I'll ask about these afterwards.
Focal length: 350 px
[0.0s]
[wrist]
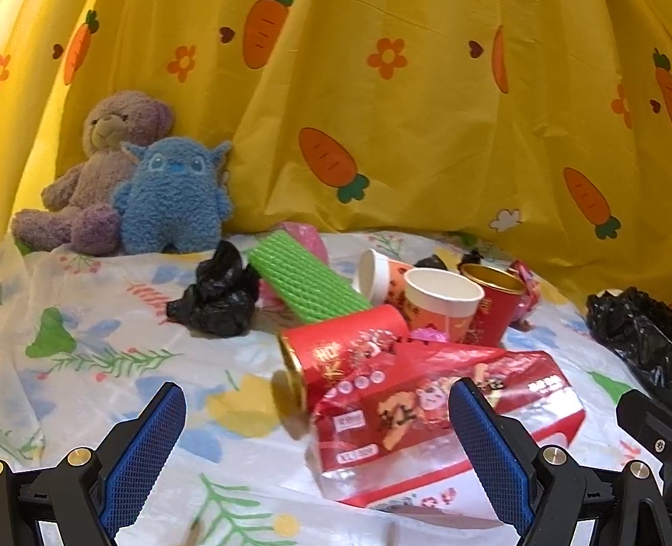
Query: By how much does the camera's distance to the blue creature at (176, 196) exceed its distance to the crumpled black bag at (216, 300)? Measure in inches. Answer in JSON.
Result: {"answer_in": 7.1}
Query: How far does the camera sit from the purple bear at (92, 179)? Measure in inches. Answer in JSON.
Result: {"answer_in": 20.4}
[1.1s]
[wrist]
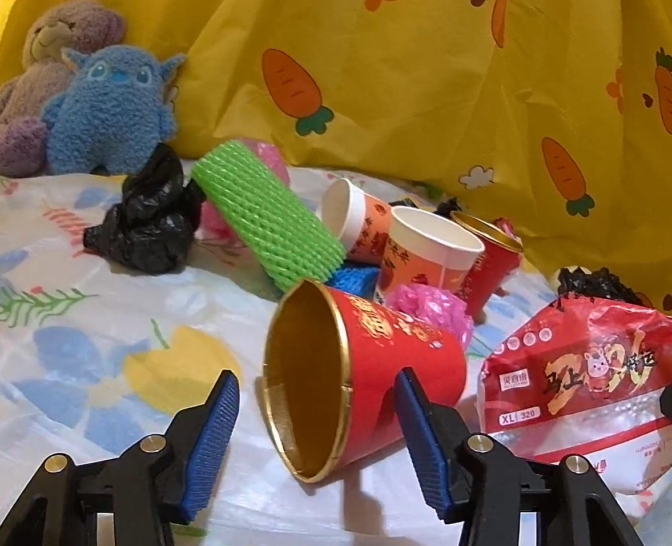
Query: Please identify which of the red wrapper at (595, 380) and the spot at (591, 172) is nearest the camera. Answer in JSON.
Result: {"answer": "red wrapper at (595, 380)"}
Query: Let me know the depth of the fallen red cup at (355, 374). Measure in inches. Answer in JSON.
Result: {"answer_in": 4.3}
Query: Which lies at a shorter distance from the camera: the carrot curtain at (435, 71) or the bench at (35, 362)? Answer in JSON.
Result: {"answer": "bench"}
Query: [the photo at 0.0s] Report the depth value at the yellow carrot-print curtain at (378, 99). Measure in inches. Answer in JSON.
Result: {"answer_in": 22.5}
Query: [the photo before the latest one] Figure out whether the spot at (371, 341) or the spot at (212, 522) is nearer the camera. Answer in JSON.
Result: {"answer": "spot at (212, 522)"}
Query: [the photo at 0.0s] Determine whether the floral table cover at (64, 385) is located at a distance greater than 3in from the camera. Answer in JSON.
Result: {"answer": true}
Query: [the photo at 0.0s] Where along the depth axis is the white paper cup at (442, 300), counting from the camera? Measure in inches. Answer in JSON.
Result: {"answer_in": 10.7}
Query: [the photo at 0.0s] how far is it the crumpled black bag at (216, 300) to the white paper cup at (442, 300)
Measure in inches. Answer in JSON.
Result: {"answer_in": 7.7}
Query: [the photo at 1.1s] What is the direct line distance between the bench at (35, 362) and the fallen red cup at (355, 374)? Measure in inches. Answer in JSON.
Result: {"answer_in": 6.2}
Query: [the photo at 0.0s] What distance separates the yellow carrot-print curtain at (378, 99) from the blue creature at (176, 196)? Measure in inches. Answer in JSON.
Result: {"answer_in": 15.2}
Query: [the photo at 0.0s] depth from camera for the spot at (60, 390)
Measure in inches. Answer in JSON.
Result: {"answer_in": 7.6}
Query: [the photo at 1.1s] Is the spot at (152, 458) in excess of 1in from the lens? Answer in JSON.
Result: {"answer": true}
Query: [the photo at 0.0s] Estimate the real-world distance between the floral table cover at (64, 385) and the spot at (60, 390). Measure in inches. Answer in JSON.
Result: {"answer_in": 0.3}
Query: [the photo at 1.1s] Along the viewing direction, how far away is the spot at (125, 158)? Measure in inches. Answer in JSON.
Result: {"answer_in": 14.8}
